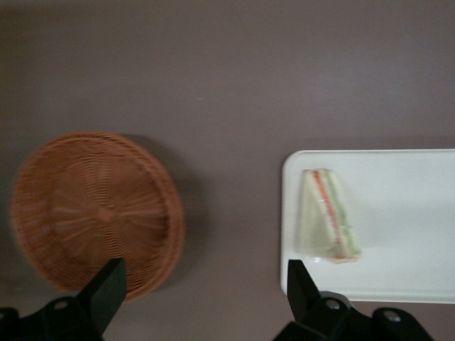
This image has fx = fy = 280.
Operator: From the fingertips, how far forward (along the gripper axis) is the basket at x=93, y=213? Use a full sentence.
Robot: The forward distance from the fingertips along the gripper's axis to the basket at x=93, y=213 is 318 millimeters.
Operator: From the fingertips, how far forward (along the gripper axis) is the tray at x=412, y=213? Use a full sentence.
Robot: The forward distance from the fingertips along the gripper's axis to the tray at x=412, y=213 is 283 millimeters.
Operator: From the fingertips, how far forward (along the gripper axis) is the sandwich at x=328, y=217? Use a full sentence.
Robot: The forward distance from the fingertips along the gripper's axis to the sandwich at x=328, y=217 is 233 millimeters.
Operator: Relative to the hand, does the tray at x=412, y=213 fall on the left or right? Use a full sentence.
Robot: The side of the gripper that the tray at x=412, y=213 is on is the right.
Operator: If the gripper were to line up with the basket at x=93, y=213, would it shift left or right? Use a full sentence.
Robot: To grasp the basket at x=93, y=213, the jaws have to slide left.
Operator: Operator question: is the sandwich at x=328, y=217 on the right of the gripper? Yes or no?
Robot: Yes.
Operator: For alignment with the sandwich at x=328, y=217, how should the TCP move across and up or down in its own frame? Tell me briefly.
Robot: Move the gripper 159 millimeters right and 50 millimeters down.
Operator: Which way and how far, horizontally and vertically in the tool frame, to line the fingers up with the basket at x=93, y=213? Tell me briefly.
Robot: You'd move 227 millimeters left and 71 millimeters down.
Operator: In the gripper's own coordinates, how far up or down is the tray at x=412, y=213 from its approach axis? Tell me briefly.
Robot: Go 61 millimeters down.
